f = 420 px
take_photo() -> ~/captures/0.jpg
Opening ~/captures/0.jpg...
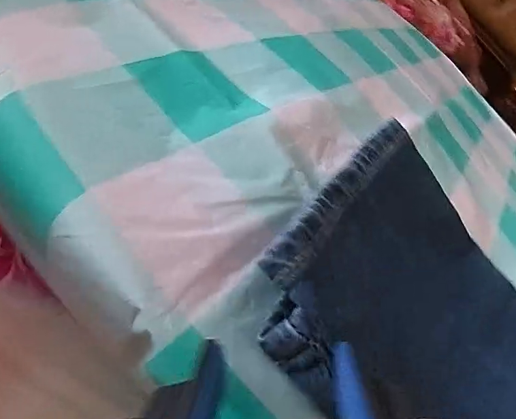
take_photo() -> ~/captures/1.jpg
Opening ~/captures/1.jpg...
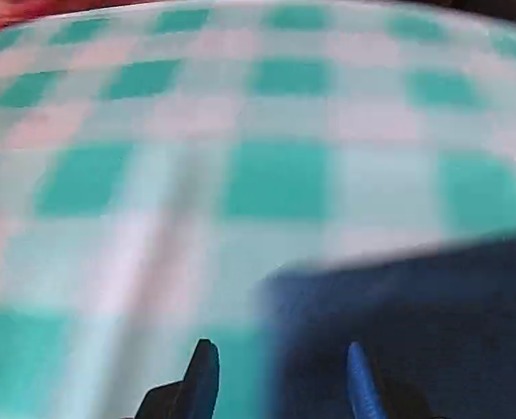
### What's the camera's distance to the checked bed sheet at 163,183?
209 mm or so.

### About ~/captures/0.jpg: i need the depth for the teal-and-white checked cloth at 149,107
The camera is 173 mm from the teal-and-white checked cloth at 149,107.

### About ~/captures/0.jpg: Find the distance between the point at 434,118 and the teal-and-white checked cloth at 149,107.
Around 279 mm.

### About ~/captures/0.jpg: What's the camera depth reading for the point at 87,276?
Close to 127 mm.

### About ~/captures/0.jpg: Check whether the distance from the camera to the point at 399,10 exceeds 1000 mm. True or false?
False.

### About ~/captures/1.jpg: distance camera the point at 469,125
Somewhere near 235 mm.

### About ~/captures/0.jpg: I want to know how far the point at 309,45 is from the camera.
The point at 309,45 sits about 293 mm away.

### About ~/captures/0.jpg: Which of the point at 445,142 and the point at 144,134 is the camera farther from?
That's the point at 445,142.

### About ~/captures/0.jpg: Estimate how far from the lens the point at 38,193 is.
About 131 mm from the camera.

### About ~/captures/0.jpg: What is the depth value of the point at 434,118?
355 mm or so.

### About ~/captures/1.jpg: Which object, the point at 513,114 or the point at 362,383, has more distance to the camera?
That's the point at 513,114.

